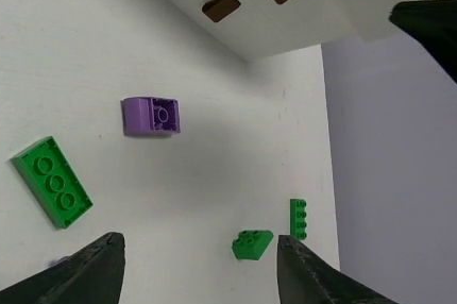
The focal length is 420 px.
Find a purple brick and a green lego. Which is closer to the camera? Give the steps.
Purple brick: pixel (148, 115), depth ≈ 37.7 cm
Green lego: pixel (41, 165), depth ≈ 30.6 cm
Comparison: 30.6 < 37.7
Answer: green lego
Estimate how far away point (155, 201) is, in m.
0.406
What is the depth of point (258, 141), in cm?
56.4
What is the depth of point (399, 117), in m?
0.747
